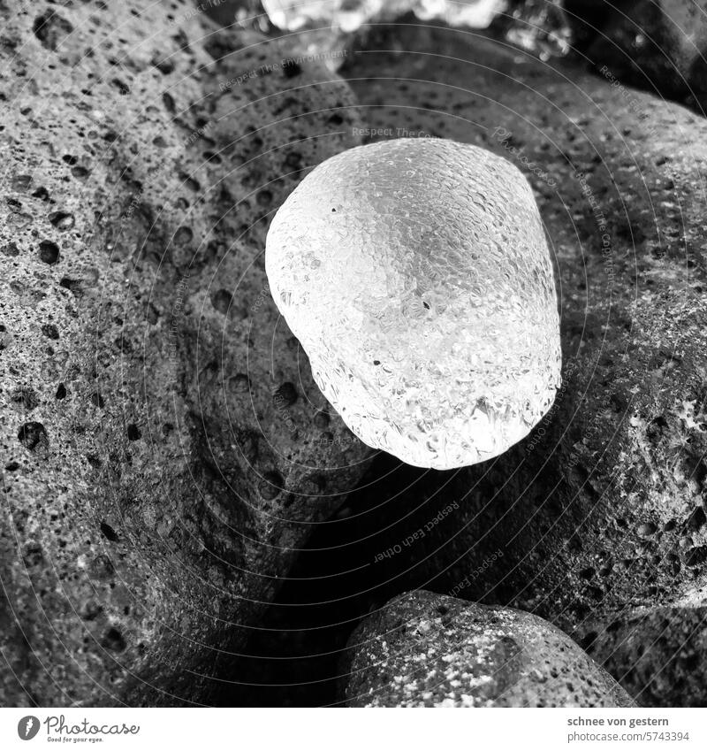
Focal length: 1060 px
I need to know which is nearer the camera, the porous rock near <468, 660> or the point at <315, 539>. Tell me briefly. The porous rock near <468, 660>, it seems.
Could you estimate how far the ice chunk near <422, 298> is from the camera? Tell me briefly. 26.2 cm or so.
From this vantage point, how far off is the point at <442, 339>? Tell me briefly. Roughly 26.2 cm from the viewpoint.
How far is the point at <379, 219> from where the picture was taken? Tell me briefly. Around 26.6 cm.
